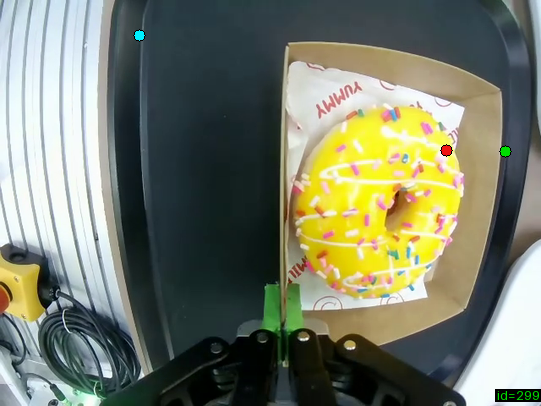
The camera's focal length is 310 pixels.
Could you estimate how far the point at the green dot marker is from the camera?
I'd estimate 16.9 cm.
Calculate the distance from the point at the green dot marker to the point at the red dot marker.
About 10.3 cm apart.
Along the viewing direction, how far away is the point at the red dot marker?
Estimated at 11.8 cm.
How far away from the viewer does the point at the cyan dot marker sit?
Depth: 13.6 cm.
